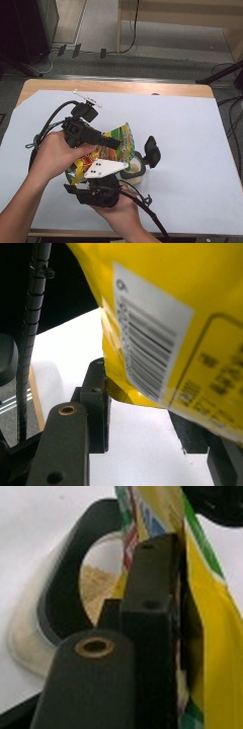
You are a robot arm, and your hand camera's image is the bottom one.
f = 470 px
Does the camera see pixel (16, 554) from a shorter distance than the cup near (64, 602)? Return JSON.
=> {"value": false}
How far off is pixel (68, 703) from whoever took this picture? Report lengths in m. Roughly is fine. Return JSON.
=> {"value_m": 0.07}
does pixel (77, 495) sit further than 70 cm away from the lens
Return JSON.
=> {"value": false}
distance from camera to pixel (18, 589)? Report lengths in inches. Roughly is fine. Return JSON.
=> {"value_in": 11}
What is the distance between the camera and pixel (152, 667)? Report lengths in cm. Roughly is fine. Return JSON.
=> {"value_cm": 8}
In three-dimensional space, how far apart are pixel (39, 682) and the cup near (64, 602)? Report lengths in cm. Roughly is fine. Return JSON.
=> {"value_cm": 9}
